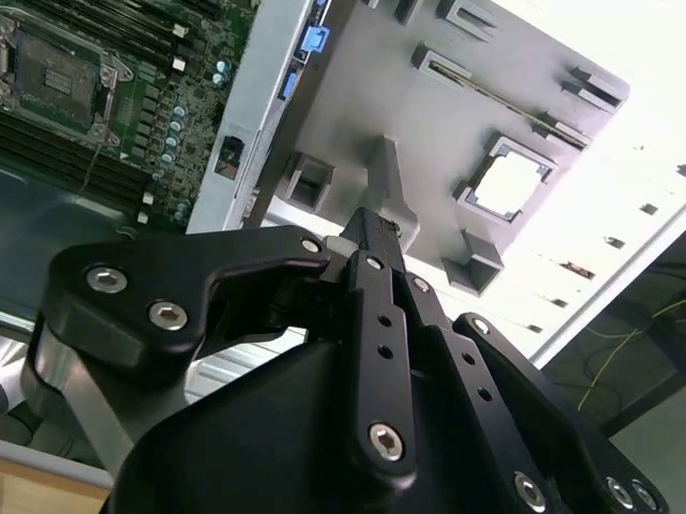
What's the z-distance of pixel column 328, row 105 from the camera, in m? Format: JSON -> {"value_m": 0.333}
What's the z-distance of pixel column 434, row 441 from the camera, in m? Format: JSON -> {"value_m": 0.076}
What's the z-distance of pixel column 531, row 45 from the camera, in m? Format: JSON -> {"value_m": 0.306}
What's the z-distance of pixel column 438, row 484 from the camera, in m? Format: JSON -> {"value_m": 0.067}
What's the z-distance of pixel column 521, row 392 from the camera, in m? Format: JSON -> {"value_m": 0.099}
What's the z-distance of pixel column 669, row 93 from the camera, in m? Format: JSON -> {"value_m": 0.325}
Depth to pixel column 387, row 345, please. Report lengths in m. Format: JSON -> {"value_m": 0.085}
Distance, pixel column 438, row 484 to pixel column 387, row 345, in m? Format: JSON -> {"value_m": 0.027}
